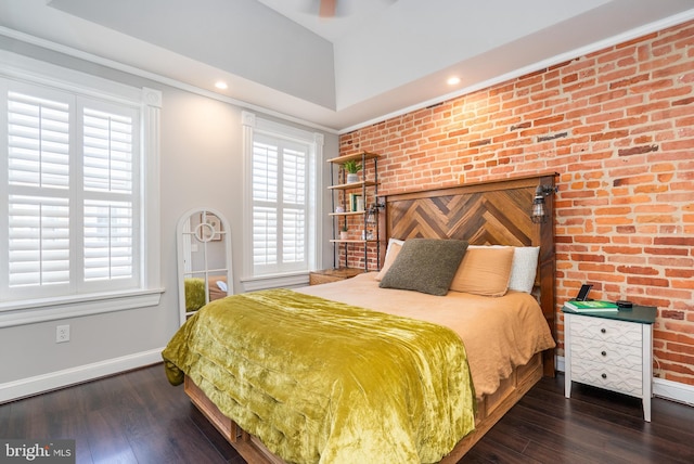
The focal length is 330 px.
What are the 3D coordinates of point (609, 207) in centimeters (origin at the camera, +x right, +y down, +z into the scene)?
(196, -18, 245)

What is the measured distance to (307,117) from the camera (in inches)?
160

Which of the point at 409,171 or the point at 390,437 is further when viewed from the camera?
the point at 409,171

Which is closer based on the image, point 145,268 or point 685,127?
point 685,127

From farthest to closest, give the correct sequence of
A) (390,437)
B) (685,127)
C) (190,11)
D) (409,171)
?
(409,171) > (190,11) > (685,127) > (390,437)

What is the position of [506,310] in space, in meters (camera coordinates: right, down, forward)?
(1.03, 0.51, 2.12)

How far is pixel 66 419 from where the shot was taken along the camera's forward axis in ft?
6.81

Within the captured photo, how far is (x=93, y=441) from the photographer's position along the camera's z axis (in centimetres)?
185

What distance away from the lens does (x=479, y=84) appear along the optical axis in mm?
3115

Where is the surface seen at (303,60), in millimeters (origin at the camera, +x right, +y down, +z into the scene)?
(-453, -1771, 3391)

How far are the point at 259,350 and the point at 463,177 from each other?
2591mm

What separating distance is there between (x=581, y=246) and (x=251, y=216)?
3.13 m

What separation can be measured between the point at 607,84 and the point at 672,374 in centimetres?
210

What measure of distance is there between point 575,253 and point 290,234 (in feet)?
9.76

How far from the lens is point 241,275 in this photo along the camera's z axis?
11.8ft

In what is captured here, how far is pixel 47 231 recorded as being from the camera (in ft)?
8.19

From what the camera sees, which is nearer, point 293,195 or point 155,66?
point 155,66

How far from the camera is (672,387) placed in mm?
2211

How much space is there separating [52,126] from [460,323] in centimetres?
325

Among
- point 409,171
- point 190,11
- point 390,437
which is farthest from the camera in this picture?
point 409,171

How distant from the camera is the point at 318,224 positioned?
438cm

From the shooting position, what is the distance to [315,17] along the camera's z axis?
10.3ft

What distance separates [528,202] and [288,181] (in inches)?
105
